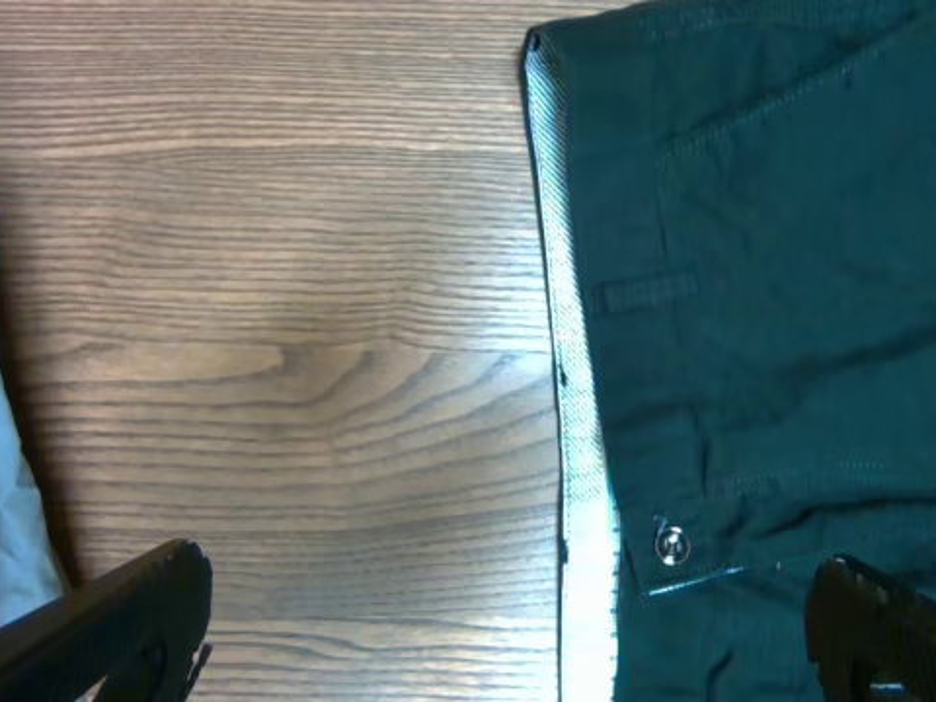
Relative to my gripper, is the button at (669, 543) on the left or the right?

right

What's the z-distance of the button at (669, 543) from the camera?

about 28.2 centimetres

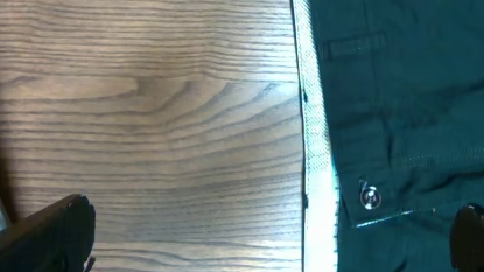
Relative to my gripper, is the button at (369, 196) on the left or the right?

right

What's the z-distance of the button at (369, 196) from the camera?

about 28.2 centimetres

